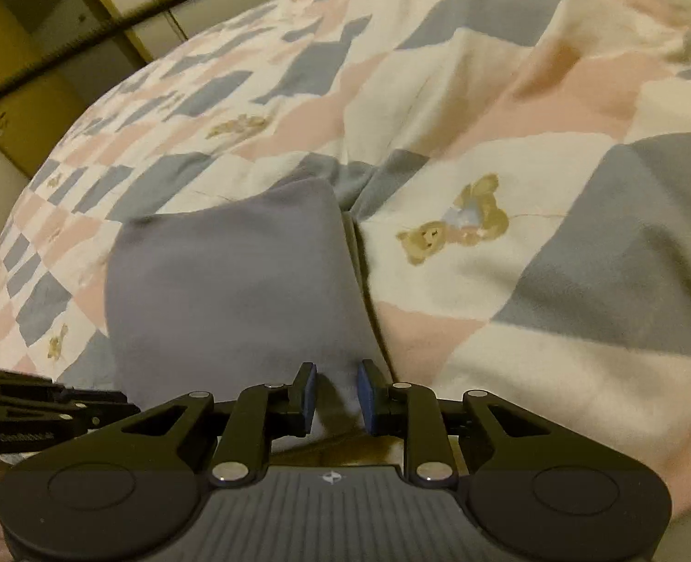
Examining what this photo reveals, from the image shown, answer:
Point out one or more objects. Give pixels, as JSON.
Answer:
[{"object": "cupboards", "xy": [43, 103]}]

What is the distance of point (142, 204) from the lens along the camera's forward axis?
373 millimetres

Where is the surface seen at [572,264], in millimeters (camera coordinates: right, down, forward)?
(105, -8, 134)

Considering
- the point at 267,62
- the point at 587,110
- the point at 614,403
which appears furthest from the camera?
the point at 267,62

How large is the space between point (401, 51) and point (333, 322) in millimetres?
257

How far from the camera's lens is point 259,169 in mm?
325

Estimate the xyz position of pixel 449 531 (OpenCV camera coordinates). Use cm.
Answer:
(1.7, 3.9, 4.1)

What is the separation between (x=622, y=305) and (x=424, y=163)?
167 mm

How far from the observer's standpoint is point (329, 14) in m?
0.462

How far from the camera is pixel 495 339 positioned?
14.9cm

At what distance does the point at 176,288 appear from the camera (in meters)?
0.208

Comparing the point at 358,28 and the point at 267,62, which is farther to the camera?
the point at 267,62

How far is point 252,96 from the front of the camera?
447mm

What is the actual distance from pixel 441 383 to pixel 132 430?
129 mm

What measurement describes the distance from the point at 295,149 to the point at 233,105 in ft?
0.757

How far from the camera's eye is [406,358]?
0.166 m

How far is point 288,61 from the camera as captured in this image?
1.514ft
